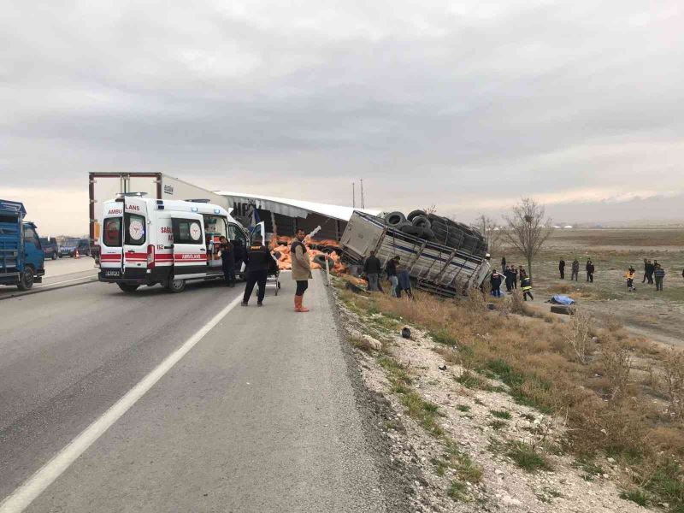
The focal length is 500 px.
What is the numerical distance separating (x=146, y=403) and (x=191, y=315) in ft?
16.7

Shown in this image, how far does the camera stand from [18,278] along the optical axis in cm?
1463

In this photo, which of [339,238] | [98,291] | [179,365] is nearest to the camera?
[179,365]

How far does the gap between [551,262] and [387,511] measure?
57267 millimetres

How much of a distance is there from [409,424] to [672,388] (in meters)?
6.03

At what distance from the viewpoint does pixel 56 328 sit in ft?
28.9

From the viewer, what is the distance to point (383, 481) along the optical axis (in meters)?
3.47

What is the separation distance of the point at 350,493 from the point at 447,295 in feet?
55.2

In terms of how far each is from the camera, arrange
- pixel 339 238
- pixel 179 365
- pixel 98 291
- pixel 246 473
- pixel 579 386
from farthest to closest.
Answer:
1. pixel 339 238
2. pixel 98 291
3. pixel 579 386
4. pixel 179 365
5. pixel 246 473

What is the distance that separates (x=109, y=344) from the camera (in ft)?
24.7

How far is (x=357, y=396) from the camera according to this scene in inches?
203

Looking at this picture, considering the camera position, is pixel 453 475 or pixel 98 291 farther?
pixel 98 291

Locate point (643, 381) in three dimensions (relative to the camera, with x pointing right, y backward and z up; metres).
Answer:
(6.17, -10.20, -2.56)

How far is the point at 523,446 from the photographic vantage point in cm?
525

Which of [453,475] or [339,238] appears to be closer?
[453,475]

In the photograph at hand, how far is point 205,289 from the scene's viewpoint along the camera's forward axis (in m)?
14.3

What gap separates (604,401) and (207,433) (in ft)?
22.3

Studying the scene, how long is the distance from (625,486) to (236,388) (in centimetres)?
409

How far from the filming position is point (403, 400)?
5.75m

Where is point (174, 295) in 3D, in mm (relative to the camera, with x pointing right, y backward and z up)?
(-4368, -13023, -1017)

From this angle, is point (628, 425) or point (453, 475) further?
point (628, 425)

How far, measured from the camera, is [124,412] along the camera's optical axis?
4.66m

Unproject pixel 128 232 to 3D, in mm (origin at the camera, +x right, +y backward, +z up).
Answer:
(-5367, -12539, 613)
